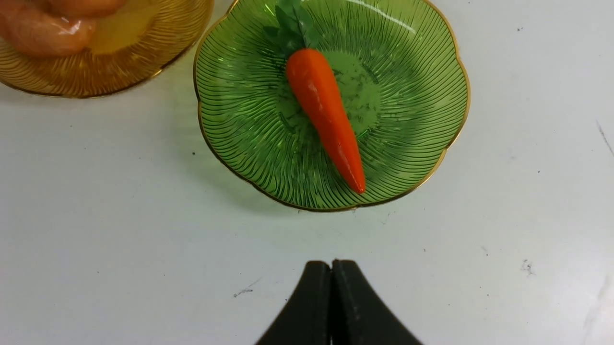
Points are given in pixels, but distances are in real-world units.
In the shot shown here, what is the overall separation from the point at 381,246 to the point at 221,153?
0.164 m

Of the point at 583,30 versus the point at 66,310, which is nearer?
the point at 66,310

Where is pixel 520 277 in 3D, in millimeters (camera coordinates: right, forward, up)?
(190, 390, -89)

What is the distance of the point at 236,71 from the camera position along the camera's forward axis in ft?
1.305

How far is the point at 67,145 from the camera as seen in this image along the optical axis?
1.280 feet

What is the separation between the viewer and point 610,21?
466 millimetres

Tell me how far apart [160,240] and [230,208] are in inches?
2.61

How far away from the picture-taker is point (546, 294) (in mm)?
387

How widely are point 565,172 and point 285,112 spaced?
0.903 ft

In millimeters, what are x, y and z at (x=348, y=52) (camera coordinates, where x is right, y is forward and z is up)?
(39, 415, 119)

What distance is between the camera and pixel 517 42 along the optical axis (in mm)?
451

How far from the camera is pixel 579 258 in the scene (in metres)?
0.401

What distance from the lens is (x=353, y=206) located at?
1.219 ft

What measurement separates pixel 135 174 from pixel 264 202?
0.118 m

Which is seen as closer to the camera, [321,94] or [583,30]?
[321,94]

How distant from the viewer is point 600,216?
0.412 m

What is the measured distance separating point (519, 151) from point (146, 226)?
35.5 cm

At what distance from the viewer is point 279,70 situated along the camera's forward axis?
1.322 feet

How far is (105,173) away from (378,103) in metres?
0.257

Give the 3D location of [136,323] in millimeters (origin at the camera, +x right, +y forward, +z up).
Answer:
(-143, 364, -122)
